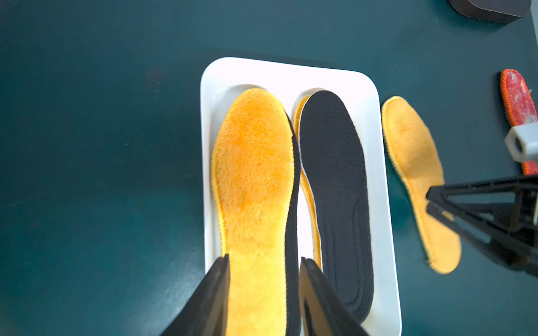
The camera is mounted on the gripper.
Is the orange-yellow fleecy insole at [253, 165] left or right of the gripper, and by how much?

left: 1.3 centimetres

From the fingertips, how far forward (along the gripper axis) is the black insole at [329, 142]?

roughly 13.0 centimetres

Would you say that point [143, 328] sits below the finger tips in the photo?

yep

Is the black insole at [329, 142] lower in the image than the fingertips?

nope

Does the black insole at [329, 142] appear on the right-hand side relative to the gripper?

yep

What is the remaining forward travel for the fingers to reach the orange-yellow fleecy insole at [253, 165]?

roughly 9.2 centimetres

